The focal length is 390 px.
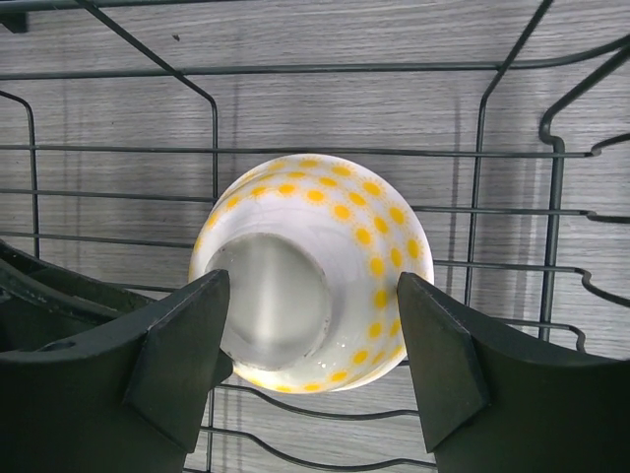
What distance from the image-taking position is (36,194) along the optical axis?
254 millimetres

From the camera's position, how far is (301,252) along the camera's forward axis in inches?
5.36

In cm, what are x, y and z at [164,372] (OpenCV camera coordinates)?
(-3.6, 3.3, 9.2)

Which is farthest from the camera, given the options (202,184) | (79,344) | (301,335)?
(202,184)

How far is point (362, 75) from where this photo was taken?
0.210 meters

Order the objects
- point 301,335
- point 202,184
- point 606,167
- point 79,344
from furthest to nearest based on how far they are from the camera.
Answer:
point 202,184 → point 606,167 → point 301,335 → point 79,344

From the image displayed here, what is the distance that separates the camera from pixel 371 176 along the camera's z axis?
0.578ft

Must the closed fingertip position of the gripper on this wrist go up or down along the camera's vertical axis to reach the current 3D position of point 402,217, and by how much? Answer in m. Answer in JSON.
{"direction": "up", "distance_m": 0.026}

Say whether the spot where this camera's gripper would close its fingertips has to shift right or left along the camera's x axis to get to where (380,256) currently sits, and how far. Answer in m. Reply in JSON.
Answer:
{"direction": "right", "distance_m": 0.027}

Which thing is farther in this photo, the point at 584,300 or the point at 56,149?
the point at 56,149

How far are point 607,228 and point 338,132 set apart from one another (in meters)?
0.146

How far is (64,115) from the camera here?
24.6 cm

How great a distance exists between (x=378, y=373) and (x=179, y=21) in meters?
0.225

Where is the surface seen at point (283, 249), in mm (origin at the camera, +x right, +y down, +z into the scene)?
(-12, 5, 139)

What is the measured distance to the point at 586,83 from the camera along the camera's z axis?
0.189 meters

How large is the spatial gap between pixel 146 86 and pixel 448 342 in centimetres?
22.9

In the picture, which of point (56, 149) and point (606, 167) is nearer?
point (606, 167)

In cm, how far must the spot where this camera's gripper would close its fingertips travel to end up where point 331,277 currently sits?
1.6

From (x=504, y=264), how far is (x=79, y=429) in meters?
0.196

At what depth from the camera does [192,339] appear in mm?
111

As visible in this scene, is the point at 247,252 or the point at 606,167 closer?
the point at 247,252

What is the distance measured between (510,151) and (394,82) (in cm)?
7.1

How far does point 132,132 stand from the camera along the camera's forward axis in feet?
0.780

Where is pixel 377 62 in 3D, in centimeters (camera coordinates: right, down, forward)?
(3.3, -9.4, 20.8)

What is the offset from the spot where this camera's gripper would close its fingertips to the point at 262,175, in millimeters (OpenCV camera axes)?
(-21, -44, 19)

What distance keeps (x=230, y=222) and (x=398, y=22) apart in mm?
143

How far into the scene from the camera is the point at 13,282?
101 mm
